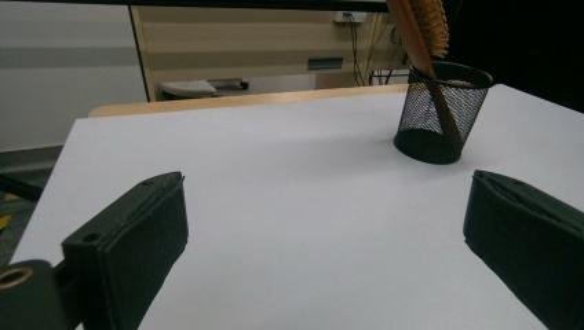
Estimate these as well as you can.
The spot at x=72, y=201: more than 20 centimetres from the lens or not? True or false? true
I want to know how far the spot at x=127, y=98 is from the camera. In cm, please. Digits only. 132.8
Find the depth of the spot at x=416, y=301. In cm, please. Digits only. 20.0
Between the spot at x=80, y=88 and the spot at x=238, y=242, what's closest to the camera? spot at x=238, y=242
checking depth order, the spot at x=480, y=147 or the spot at x=112, y=158 nearer the camera? spot at x=112, y=158
how far is it the spot at x=112, y=158 to the spot at x=72, y=201
In cm, please. Digits only. 7.0
